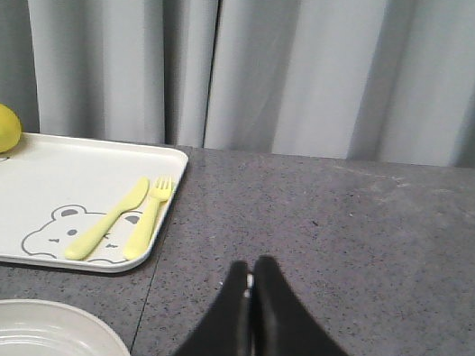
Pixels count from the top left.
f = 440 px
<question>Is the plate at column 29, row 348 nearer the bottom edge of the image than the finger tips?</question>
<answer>yes</answer>
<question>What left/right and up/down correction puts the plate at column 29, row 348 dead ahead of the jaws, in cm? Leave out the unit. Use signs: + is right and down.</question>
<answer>[-16.6, 16.7]</answer>
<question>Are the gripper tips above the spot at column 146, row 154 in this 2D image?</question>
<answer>no</answer>
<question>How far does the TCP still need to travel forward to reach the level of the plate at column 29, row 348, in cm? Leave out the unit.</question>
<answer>16.4</answer>
